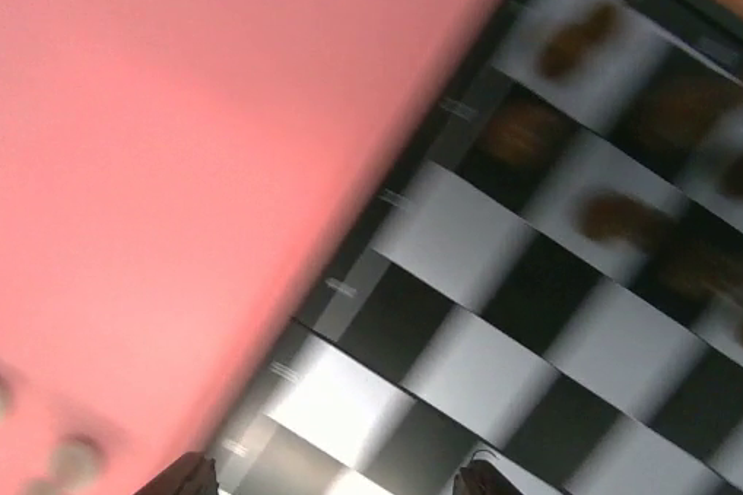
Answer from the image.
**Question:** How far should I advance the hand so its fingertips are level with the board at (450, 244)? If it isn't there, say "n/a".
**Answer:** 3.7in

